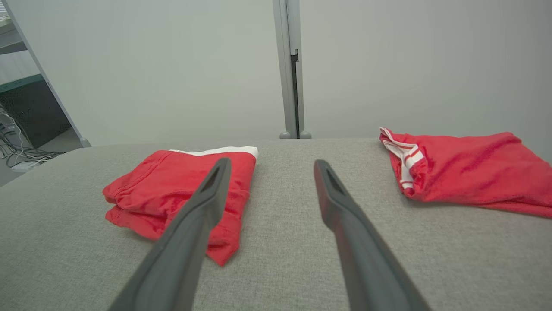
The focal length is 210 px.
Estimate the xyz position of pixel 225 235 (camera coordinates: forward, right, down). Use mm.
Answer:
(202, -48, 79)

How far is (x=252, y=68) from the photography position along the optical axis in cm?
65.3

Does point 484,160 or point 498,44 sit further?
point 498,44

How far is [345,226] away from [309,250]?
153mm

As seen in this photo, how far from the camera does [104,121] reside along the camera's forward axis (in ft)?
2.920

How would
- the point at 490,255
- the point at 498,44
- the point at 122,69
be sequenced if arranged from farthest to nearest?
1. the point at 122,69
2. the point at 498,44
3. the point at 490,255

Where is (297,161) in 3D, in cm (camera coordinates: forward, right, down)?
(35.0, 3.6, 1.6)

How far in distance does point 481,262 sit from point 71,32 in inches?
45.81

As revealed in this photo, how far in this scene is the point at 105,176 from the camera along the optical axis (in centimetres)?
38.0

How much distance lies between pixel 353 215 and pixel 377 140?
0.370m

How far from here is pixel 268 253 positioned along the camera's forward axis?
0.209 meters

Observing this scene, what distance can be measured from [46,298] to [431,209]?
1.365 feet

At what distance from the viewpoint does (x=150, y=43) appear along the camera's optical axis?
67.4cm

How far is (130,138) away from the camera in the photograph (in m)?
0.909

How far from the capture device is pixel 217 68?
67.5 centimetres

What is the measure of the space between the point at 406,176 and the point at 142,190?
316mm

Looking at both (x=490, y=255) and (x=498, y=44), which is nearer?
(x=490, y=255)

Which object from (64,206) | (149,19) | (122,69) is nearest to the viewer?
(64,206)

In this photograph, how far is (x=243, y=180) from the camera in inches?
10.49

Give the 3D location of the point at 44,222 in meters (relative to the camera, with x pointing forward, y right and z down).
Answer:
(0.287, -0.333, 0.102)

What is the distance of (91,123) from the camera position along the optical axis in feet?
2.998

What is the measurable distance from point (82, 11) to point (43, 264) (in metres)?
0.822

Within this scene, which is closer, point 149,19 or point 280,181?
point 280,181
